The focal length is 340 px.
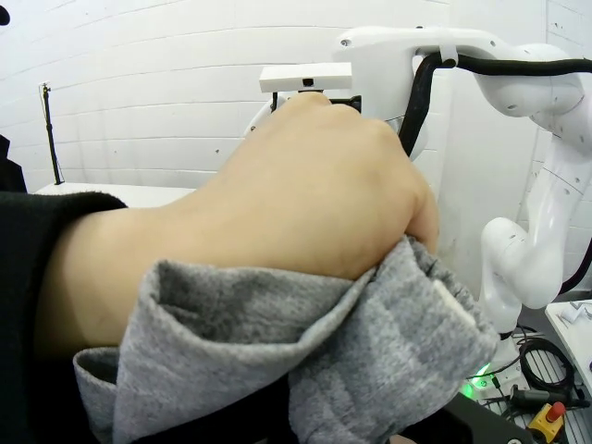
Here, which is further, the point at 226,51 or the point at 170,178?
the point at 170,178

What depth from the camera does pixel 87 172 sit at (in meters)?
1.905

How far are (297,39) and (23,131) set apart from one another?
6.645ft

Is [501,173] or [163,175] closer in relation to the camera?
[501,173]

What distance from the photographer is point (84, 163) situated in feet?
6.163

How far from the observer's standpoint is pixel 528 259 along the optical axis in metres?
0.524

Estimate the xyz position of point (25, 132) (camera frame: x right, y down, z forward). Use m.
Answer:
(-1.950, -0.675, 1.797)

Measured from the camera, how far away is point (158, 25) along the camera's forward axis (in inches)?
58.94

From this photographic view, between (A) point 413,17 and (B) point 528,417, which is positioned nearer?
(B) point 528,417

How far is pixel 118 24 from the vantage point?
1480 mm

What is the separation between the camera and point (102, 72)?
1.614 metres

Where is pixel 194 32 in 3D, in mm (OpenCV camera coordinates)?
(-532, -1033, 1531)

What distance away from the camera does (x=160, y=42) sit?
5.069 ft

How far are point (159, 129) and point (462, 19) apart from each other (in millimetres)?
1758

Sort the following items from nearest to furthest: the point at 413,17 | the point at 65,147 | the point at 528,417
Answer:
1. the point at 528,417
2. the point at 413,17
3. the point at 65,147

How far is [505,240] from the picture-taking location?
60.9cm

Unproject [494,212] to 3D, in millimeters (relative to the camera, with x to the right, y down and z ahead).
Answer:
(1153, -78, 1688)

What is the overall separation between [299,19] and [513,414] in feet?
6.072

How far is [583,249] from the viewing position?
5.771 ft

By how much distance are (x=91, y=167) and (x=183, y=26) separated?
107.8 cm

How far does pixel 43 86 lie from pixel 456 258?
2505 millimetres

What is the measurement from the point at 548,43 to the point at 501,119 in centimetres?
56.4

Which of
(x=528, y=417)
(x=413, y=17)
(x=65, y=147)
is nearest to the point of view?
(x=528, y=417)
